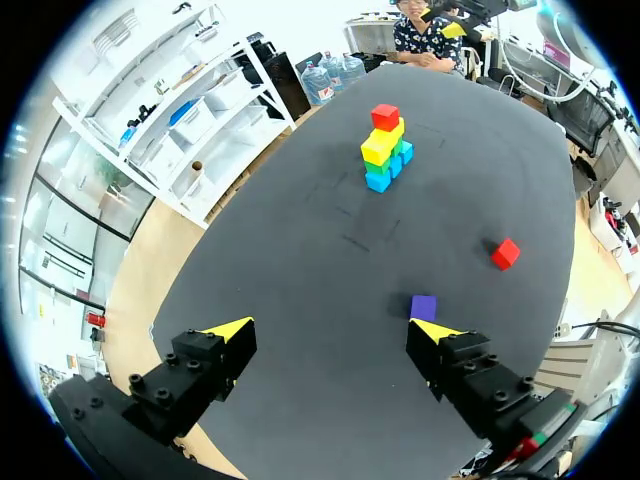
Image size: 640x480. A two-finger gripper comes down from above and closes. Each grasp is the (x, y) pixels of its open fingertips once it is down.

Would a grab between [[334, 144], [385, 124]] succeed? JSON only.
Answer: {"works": false, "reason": "finger_hits_object"}

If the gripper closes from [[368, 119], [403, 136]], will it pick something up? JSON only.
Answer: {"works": true}

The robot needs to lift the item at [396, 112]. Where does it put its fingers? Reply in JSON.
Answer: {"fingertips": [[358, 138], [409, 122]]}

